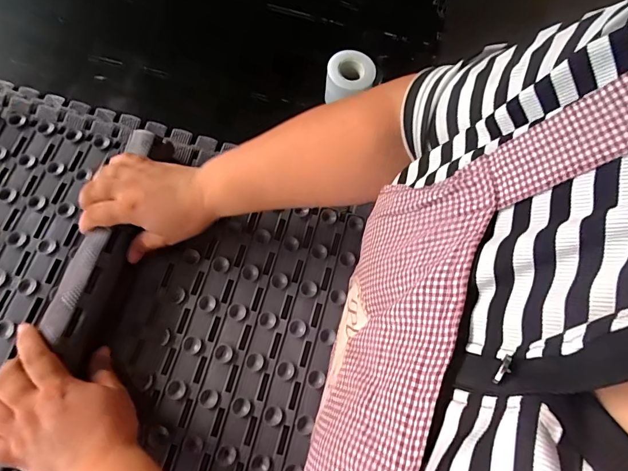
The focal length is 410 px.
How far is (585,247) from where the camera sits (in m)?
0.17

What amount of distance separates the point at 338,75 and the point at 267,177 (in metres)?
0.22

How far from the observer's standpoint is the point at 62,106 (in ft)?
1.83

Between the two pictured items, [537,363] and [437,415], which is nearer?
[537,363]

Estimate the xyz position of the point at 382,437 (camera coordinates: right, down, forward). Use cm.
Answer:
(3.6, 10.6, 21.5)

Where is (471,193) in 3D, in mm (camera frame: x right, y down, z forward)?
(94, -25, 236)

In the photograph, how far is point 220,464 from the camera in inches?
16.83

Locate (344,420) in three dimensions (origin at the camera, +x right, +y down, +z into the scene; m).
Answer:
(0.019, 0.111, 0.248)

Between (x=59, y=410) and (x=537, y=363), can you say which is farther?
(x=59, y=410)

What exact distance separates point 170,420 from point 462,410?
345 mm

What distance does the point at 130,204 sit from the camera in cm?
42.3

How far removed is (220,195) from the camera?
0.42m

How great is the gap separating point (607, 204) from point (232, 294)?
1.262ft

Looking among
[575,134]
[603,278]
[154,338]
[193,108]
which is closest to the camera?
[603,278]

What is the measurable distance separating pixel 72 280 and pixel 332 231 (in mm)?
281

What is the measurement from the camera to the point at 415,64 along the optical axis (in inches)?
24.76

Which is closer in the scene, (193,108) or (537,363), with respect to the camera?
(537,363)

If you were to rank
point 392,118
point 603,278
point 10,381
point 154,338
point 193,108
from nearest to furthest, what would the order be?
point 603,278 < point 392,118 < point 10,381 < point 154,338 < point 193,108

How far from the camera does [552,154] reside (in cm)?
19.9

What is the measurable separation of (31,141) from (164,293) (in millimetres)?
257

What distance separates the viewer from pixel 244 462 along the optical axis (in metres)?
0.43

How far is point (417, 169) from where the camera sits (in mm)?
308

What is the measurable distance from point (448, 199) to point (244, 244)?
0.974ft
